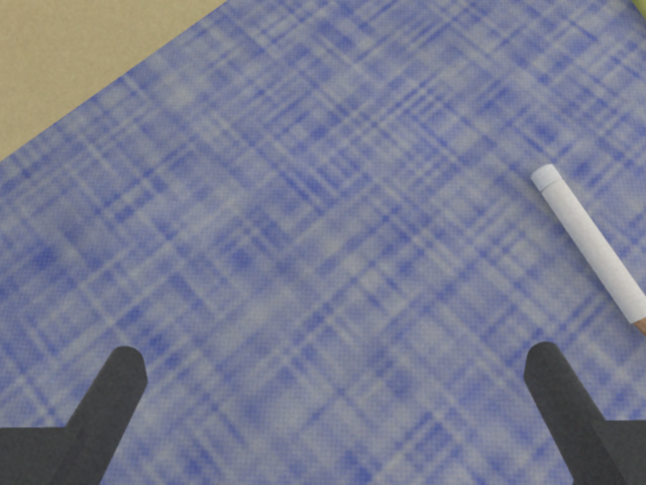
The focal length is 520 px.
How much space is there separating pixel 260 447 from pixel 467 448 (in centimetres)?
8.2

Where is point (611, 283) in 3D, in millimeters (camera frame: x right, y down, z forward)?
(120, 17, 215)

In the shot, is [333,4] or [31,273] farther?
[333,4]

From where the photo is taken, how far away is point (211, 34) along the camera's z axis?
0.917 feet

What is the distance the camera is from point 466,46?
0.881 feet

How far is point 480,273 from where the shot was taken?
22.8 centimetres

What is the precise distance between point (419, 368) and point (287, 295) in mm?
64

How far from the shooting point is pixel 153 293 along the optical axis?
0.766 feet

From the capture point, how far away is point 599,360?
213 mm

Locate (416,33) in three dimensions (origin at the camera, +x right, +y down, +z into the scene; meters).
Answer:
(0.049, -0.109, 0.273)

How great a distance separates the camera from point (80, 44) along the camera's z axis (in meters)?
1.19

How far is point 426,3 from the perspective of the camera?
27.9 centimetres

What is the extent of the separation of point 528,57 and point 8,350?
28.0cm

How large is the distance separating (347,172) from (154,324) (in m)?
0.11

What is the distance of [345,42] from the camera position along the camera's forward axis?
0.27 m

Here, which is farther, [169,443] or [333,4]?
[333,4]

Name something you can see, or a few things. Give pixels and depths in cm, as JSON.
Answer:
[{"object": "pen", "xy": [601, 257], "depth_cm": 21.7}]
